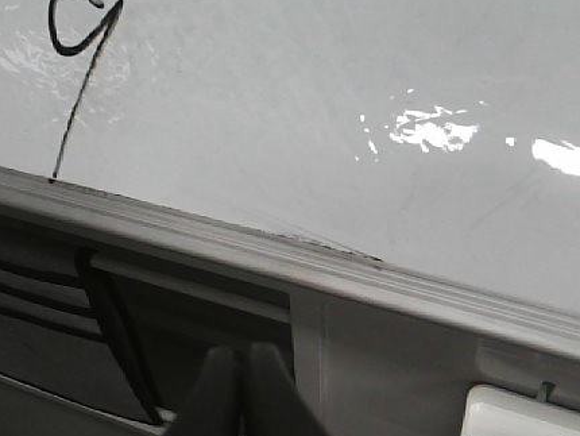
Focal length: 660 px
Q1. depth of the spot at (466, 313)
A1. 28.3 cm

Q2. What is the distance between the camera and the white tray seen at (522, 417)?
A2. 39.7 cm

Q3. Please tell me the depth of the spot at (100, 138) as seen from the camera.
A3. 32.2 cm

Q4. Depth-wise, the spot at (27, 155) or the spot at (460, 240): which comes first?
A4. The spot at (460, 240)

